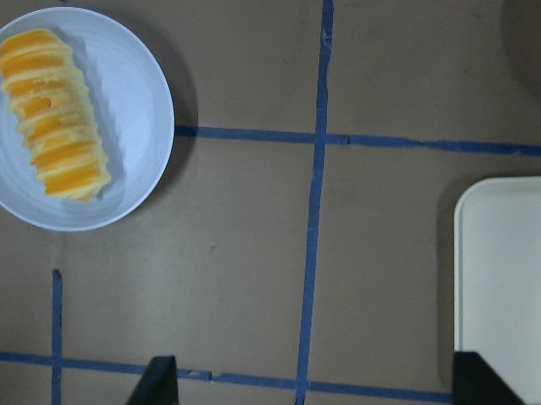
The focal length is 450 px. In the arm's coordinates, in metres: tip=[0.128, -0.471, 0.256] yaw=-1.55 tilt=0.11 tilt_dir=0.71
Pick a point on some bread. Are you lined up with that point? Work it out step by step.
Bread: pixel (45, 87)
Where the gripper would land: (312, 254)
Error right in the picture: about -0.221 m
Error up in the picture: about 0.153 m
Picture right, in the arm's axes = (cos(yaw), sin(yaw)) = (cos(-1.55), sin(-1.55)) = (0.021, -1.000)
Picture up, in the arm's axes = (-sin(yaw), cos(yaw)) = (1.000, 0.021)
Move = error right * picture right + error up * picture up = -0.221 * (0.021, -1.000) + 0.153 * (1.000, 0.021) = (0.148, 0.224) m
Goal = tip + move = (0.128, -0.471) + (0.148, 0.224) = (0.276, -0.247) m
Length of the move = sqrt(0.148^2 + 0.224^2) = 0.268 m
Lined up (within 0.02 m)? 0.268 >= 0.02, so no
